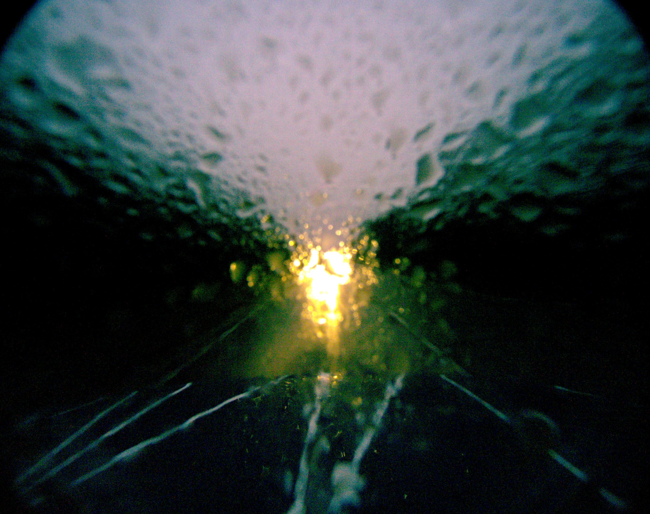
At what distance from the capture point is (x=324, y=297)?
30.7 ft

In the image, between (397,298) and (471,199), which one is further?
(471,199)

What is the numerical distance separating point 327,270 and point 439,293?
1482 centimetres

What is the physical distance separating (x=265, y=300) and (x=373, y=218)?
60537 millimetres

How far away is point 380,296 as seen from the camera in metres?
9.43

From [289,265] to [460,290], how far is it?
109 ft

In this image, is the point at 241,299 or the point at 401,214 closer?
the point at 241,299

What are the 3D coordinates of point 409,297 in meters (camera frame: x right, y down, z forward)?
(3.24, 1.47, 8.88)

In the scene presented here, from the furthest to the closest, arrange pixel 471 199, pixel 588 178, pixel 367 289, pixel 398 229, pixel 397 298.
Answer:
pixel 398 229
pixel 471 199
pixel 588 178
pixel 367 289
pixel 397 298

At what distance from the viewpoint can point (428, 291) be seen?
10137 mm

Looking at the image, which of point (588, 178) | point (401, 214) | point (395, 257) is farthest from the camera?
point (401, 214)

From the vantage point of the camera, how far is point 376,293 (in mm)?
10092

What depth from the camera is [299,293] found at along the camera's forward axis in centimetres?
1074

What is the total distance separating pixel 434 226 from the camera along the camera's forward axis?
2585 centimetres

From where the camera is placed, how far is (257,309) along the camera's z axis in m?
7.57

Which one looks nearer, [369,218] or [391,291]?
[391,291]

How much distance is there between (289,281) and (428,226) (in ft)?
56.7

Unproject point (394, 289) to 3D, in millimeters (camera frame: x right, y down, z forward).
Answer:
(3312, 1443, 11055)

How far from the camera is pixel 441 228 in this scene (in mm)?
24880

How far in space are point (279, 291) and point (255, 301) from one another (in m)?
2.47

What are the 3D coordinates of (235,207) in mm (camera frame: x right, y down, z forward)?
(-17605, -10166, 44418)

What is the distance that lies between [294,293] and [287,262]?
99.4 ft

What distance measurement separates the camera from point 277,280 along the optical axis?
56.4 ft
